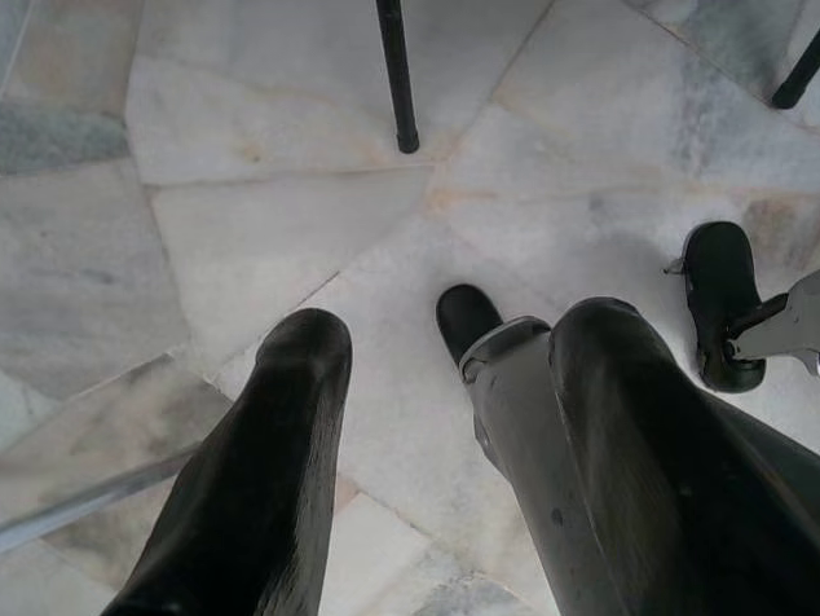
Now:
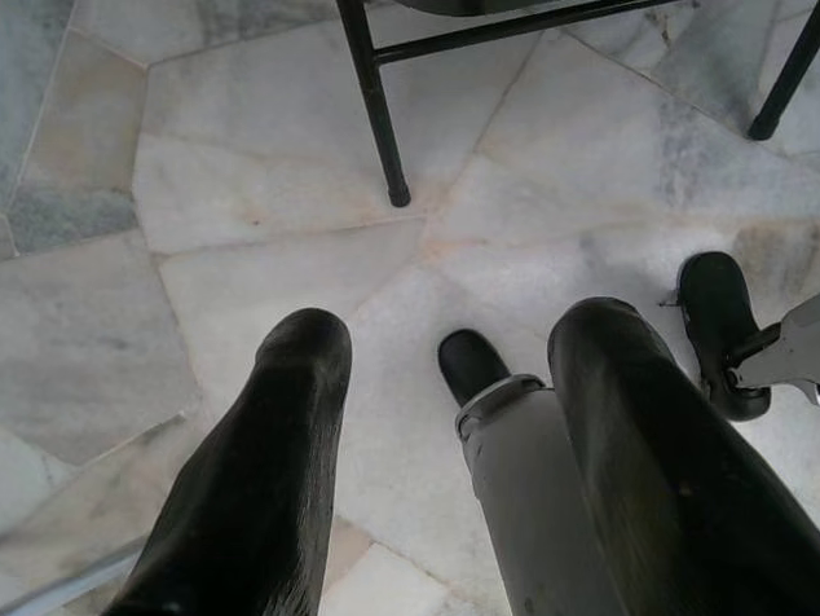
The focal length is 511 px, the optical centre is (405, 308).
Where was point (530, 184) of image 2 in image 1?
[544, 138]
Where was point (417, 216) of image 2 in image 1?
[424, 164]
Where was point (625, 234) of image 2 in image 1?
[636, 198]
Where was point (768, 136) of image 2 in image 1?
[792, 105]
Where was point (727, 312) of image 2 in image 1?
[732, 283]
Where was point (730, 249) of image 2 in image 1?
[740, 220]
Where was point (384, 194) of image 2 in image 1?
[392, 138]
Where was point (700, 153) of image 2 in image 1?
[720, 119]
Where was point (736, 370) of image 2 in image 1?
[734, 341]
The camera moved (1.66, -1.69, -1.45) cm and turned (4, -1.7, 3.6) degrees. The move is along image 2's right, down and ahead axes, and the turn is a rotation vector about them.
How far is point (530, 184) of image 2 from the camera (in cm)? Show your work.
Same point in image 1: (544, 138)
Lens distortion: small
With the camera's turn undone = (544, 138) rotated by (-4, 1.7, -3.6) degrees = (548, 167)
Disparity in x = 548 - 530 = 18 px
Pixels from centre = 548 - 405 = 143 px
Depth = (focal length · move right - pixels from centre · move ahead) / disparity = (511 · 1.66 - 143 · (-1.45)) / 18 = (848.26 - (-207.35)) / 18 = 1055.61 / 18 = 58.6 cm
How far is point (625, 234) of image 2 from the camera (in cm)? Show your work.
Same point in image 1: (636, 198)
Lens distortion: small
With the camera's turn undone = (636, 198) rotated by (-4, 1.7, -3.6) degrees = (645, 219)
Disparity in x = 645 - 625 = 20 px
Pixels from centre = 645 - 405 = 240 px
Depth = (focal length · move right - pixels from centre · move ahead) / disparity = (511 · 1.66 - 240 · (-1.45)) / 20 = (848.26 - (-348)) / 20 = 1196.26 / 20 = 59.8 cm
